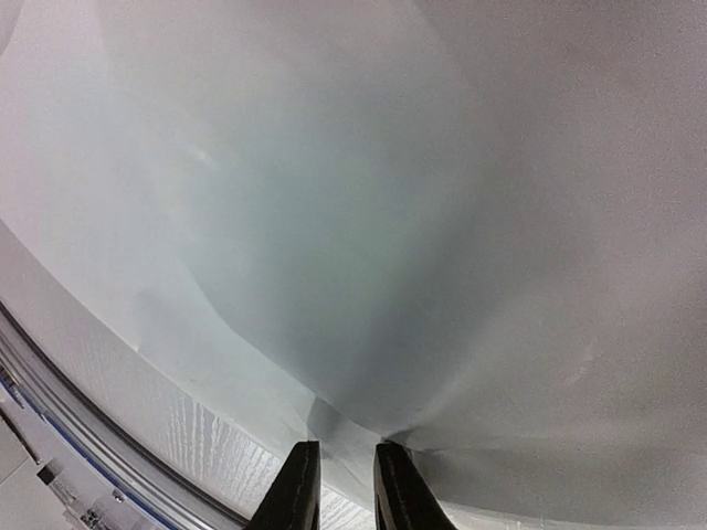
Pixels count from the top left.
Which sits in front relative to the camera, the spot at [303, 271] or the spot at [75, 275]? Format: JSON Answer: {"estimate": "spot at [303, 271]"}
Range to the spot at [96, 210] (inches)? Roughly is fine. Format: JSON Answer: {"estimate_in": 4}
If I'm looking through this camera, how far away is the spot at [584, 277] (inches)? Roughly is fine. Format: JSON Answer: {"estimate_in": 2}
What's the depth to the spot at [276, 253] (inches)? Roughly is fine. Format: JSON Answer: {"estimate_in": 3}
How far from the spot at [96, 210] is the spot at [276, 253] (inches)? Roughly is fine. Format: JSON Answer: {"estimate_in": 3}
